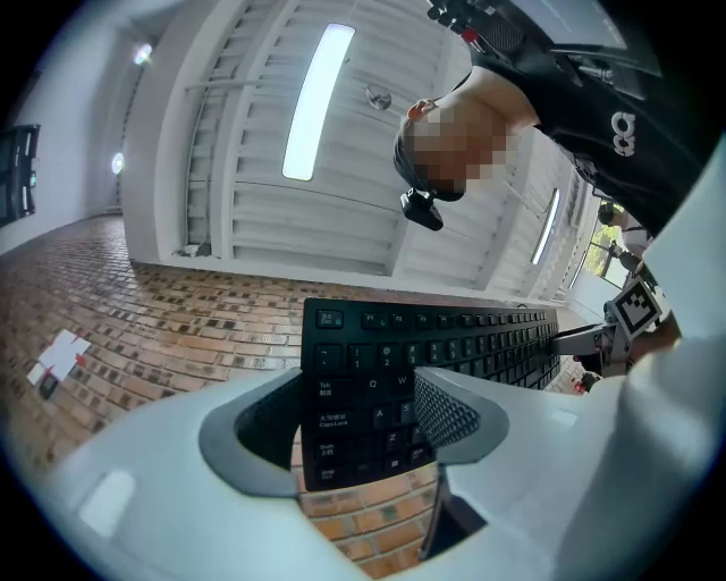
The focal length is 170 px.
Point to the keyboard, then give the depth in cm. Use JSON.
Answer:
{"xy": [454, 337], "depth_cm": 11.5}

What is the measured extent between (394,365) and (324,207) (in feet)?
4.992

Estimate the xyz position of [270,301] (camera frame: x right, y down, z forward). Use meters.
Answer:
(-0.478, 0.074, 0.832)

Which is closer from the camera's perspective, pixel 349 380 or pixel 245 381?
pixel 245 381

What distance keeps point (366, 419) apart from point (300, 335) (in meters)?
0.667

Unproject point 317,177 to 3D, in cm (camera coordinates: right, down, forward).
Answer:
(-37.4, -90.7, 125.6)

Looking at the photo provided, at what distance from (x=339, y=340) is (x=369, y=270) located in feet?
5.557

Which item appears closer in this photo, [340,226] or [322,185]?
[322,185]

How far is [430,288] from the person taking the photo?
1604 mm

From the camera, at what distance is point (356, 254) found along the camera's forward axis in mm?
1662

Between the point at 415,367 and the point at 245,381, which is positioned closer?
the point at 245,381

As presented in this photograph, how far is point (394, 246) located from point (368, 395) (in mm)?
1649

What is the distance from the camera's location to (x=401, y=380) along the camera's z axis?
99 mm

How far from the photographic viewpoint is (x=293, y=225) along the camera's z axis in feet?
4.535

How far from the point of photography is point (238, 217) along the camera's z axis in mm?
1220

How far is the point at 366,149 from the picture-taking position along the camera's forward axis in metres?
1.233

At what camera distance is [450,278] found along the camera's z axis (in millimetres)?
2123

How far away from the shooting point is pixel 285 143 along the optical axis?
1.054 metres
